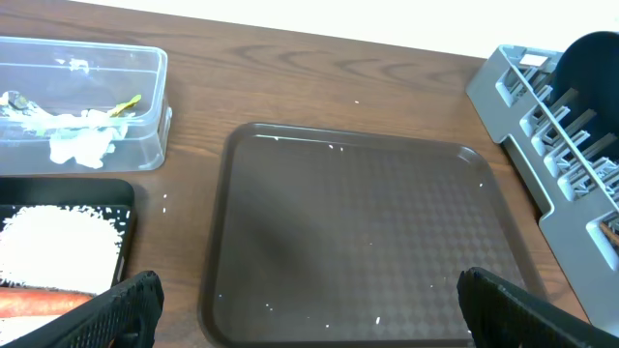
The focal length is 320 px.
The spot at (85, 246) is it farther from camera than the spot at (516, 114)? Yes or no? no
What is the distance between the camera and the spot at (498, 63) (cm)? 55.4 centimetres
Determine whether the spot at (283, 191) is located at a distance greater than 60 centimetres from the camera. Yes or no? no
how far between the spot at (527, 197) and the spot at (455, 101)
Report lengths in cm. 22.3 centimetres
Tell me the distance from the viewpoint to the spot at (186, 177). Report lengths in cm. 40.3 centimetres
